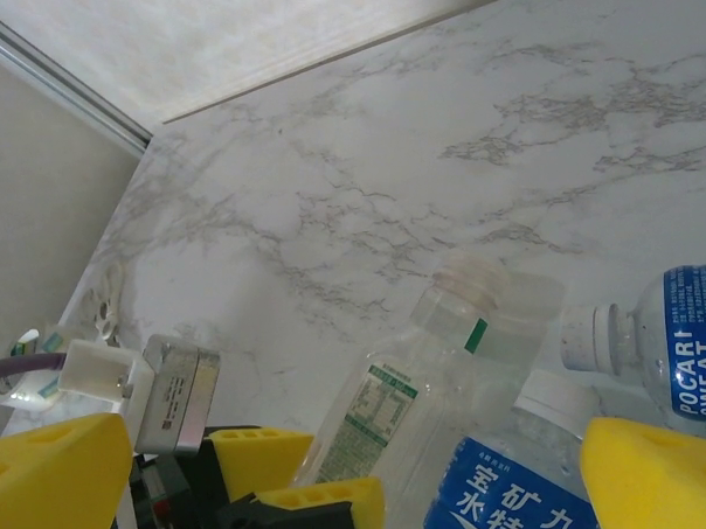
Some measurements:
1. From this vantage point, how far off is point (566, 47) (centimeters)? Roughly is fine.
34 centimetres
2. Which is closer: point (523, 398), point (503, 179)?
point (523, 398)
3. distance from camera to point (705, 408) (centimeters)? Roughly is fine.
17 centimetres
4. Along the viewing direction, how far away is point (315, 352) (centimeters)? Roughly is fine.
35 centimetres
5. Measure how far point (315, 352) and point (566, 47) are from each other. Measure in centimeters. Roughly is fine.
30 centimetres
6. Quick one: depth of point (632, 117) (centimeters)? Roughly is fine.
29 centimetres
